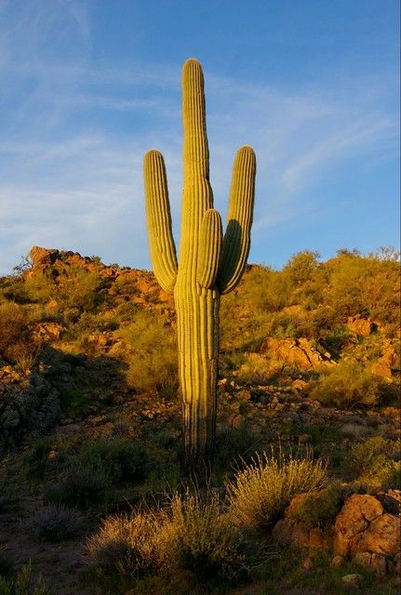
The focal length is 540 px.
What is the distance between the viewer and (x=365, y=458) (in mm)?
8102

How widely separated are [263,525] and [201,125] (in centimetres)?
622

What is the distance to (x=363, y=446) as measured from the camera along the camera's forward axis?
8633 millimetres

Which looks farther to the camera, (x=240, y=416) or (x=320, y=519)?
(x=240, y=416)

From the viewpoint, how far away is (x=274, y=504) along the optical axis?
18.4 feet

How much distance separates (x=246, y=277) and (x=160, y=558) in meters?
20.0

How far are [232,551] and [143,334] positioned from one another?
452 inches

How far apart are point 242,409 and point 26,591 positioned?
737 cm

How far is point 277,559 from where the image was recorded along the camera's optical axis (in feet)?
16.1

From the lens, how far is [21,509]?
7.06m

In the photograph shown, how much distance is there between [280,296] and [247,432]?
13092 mm

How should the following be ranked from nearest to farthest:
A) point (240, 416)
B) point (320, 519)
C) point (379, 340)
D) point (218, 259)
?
point (320, 519), point (218, 259), point (240, 416), point (379, 340)

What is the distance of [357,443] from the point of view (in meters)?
9.42

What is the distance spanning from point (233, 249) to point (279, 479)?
157 inches

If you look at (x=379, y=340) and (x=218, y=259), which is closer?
(x=218, y=259)

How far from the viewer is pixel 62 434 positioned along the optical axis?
997 centimetres

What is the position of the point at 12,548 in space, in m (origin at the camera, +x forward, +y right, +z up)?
(5.76, -1.99, -2.66)

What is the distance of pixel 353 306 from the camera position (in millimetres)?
20250

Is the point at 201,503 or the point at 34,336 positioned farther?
the point at 34,336

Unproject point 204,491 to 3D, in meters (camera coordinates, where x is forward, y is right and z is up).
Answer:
(7.32, 0.05, -2.61)

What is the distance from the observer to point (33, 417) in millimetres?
10320

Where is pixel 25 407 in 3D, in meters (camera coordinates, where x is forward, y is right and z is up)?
(10.23, -3.28, -2.07)

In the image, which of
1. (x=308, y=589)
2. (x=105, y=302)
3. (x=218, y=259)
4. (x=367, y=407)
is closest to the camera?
(x=308, y=589)
